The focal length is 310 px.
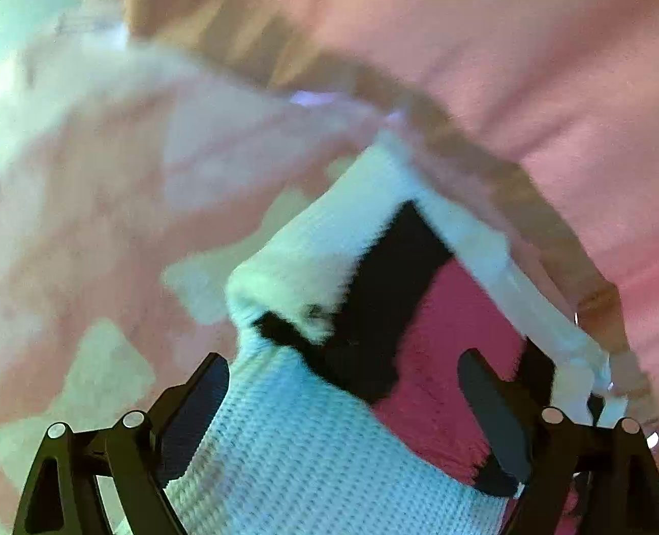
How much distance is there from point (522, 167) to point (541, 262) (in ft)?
0.43

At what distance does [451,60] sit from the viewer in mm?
181

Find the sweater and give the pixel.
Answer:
(322, 483)

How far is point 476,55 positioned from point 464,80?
0.079 ft

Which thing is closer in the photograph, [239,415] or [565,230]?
[239,415]

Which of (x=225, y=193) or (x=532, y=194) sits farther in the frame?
(x=532, y=194)

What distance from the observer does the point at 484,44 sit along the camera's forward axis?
16.0 centimetres

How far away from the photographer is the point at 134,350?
0.14 m

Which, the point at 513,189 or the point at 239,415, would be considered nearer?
the point at 239,415

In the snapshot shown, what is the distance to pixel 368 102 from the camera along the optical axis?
26.1 cm

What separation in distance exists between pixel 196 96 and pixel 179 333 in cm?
20.1

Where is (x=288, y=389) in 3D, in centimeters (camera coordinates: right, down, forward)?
(-2.1, 6.1, 15.0)

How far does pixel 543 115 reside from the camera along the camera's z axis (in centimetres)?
18.6

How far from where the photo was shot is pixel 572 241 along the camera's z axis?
26.3cm

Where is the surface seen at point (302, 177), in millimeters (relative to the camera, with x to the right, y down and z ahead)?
(-21, -69, 234)

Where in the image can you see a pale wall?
(12,11)

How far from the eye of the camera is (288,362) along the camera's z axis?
157 millimetres

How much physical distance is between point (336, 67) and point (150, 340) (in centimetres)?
23.8

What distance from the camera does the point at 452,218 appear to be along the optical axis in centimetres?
27.5
